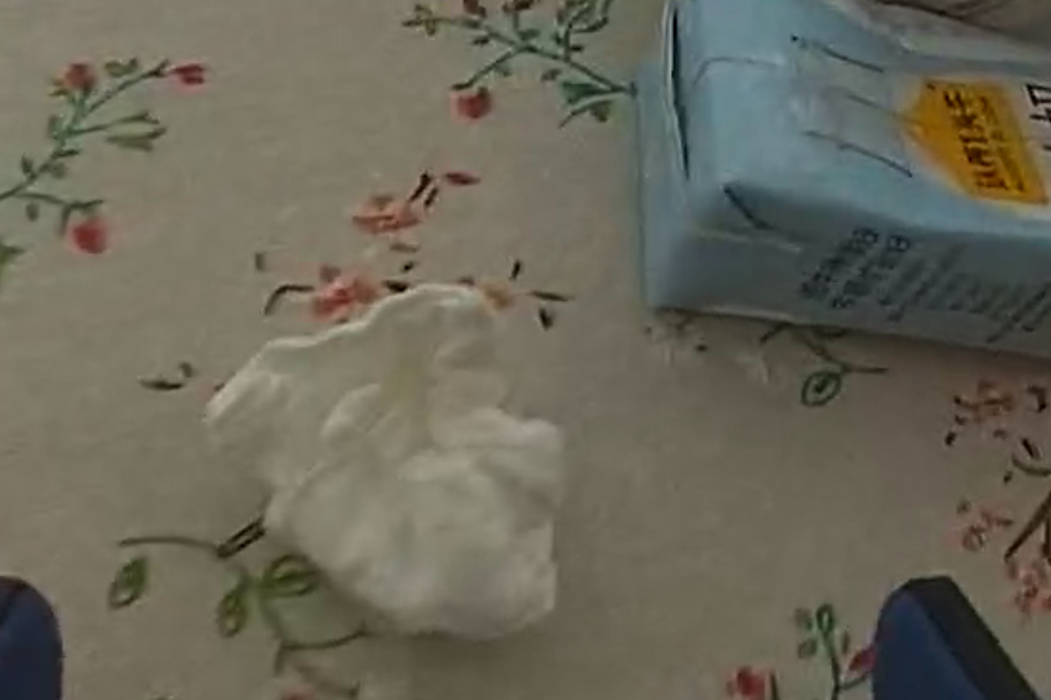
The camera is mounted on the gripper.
A grasp on the white tissue seen at 399,475 requires a jaw opening of about 3.2 centimeters.
The white tissue seen at 399,475 sits 13.9 centimeters from the camera.
